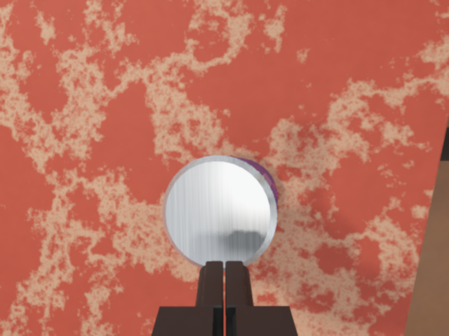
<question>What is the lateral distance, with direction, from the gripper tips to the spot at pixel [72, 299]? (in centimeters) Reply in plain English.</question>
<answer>In the left-right direction, the spot at pixel [72, 299] is displaced from the claw by 17cm to the left.</answer>
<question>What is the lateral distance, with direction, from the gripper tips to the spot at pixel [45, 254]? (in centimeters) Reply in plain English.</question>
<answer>In the left-right direction, the spot at pixel [45, 254] is displaced from the claw by 20cm to the left.</answer>
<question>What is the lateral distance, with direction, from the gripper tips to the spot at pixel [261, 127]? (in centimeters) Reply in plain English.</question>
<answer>In the left-right direction, the spot at pixel [261, 127] is displaced from the claw by 4cm to the right.</answer>
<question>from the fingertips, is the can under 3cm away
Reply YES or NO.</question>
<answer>NO</answer>
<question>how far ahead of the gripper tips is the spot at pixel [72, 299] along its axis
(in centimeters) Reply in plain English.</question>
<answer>Along the tool axis, the spot at pixel [72, 299] sits beyond the tool tip by 16cm.</answer>
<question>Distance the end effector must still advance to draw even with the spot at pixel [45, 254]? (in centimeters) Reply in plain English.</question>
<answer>Along where the gripper points, the separation between its tips and the spot at pixel [45, 254] is 18cm.</answer>
